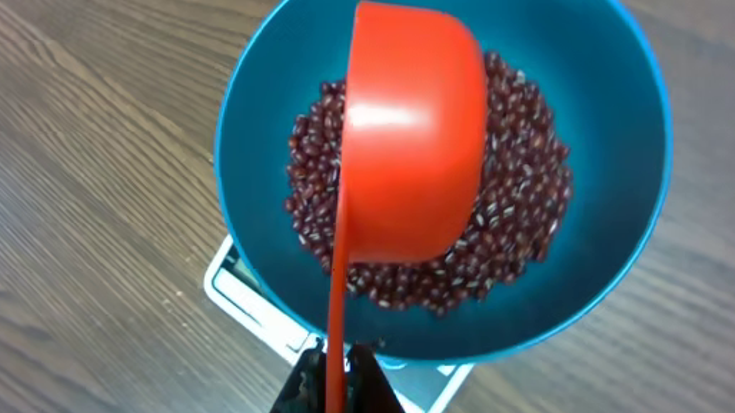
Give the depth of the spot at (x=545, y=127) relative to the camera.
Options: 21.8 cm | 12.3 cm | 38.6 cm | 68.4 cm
21.8 cm
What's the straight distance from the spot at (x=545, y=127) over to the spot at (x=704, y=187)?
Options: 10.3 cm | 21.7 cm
10.3 cm
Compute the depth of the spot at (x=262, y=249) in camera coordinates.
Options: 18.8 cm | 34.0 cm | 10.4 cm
18.8 cm
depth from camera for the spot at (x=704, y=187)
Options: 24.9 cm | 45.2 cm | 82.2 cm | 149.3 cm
24.9 cm
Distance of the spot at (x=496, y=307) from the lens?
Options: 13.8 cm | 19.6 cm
19.6 cm
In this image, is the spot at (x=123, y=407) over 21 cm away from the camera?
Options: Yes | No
Yes
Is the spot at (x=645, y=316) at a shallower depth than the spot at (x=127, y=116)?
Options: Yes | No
Yes
